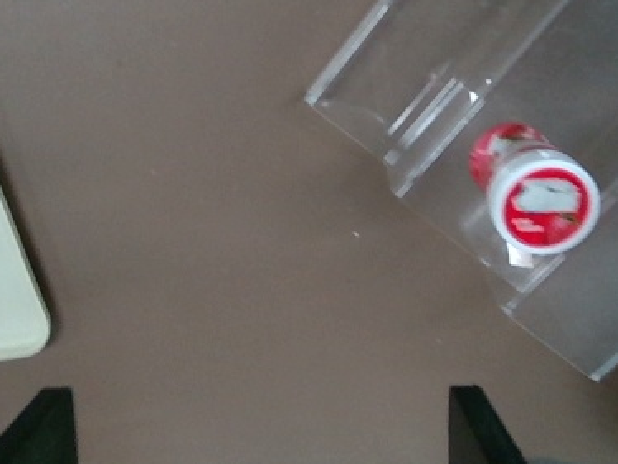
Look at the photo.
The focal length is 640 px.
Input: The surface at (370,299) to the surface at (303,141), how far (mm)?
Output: About 152 mm.
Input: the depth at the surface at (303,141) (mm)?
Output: About 503 mm.
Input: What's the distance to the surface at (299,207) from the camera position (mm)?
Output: About 526 mm.
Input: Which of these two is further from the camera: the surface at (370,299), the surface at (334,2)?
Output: The surface at (370,299).
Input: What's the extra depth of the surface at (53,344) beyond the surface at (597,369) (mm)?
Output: About 199 mm.
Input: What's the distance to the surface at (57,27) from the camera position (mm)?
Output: About 480 mm.
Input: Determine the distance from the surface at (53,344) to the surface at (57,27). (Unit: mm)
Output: About 291 mm.
